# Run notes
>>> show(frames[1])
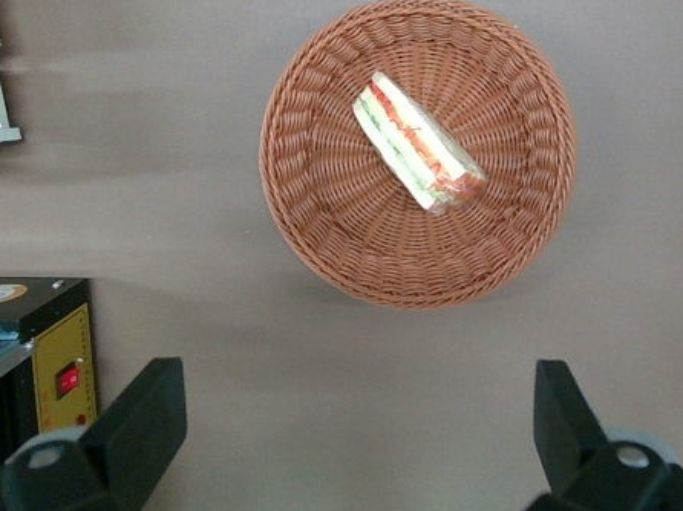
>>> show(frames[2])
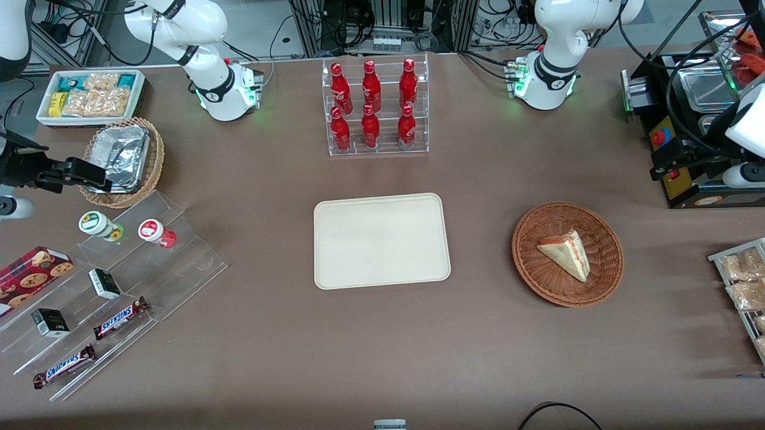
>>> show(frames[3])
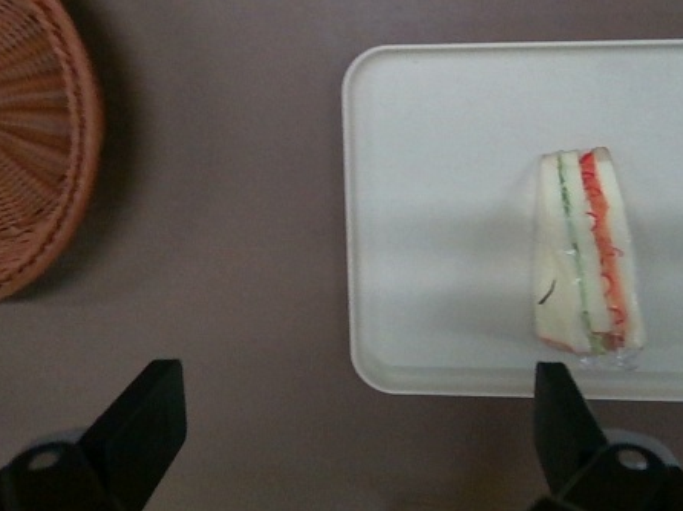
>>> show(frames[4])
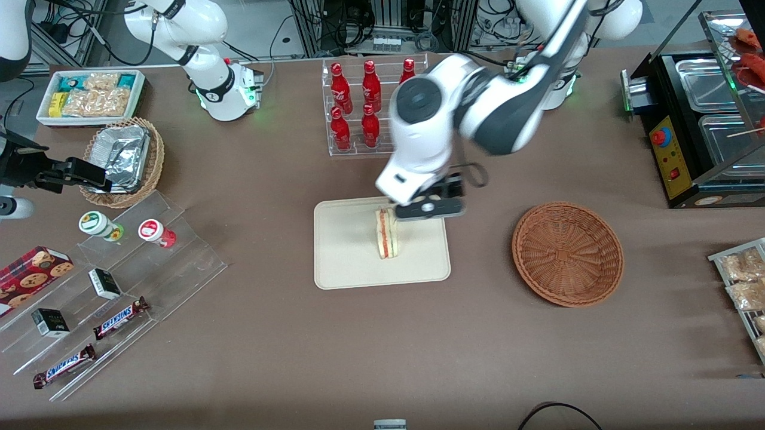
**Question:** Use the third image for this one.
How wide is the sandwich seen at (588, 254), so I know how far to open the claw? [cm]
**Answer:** 7.0

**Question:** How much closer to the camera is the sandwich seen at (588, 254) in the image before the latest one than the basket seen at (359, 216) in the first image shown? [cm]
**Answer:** 18.7

